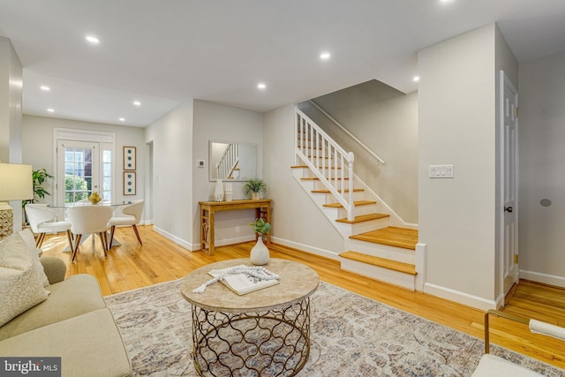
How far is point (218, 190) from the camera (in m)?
4.367
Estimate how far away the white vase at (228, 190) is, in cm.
447.7
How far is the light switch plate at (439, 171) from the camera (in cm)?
247.7
